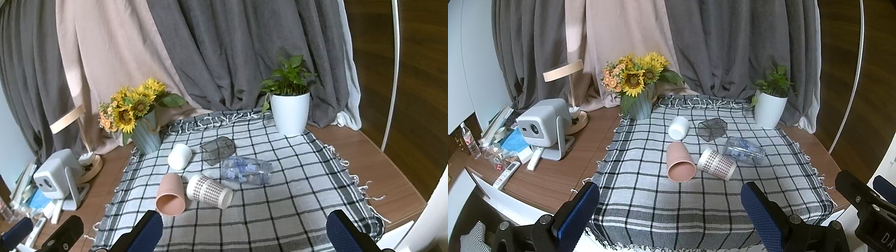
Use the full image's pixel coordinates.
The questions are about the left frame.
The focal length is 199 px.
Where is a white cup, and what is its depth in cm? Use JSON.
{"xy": [180, 156], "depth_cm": 58.8}
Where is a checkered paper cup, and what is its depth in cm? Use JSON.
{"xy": [209, 190], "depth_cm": 44.5}
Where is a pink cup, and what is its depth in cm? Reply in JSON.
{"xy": [171, 195], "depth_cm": 46.7}
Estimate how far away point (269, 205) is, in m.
0.453
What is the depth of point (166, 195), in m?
0.464
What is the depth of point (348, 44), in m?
0.559
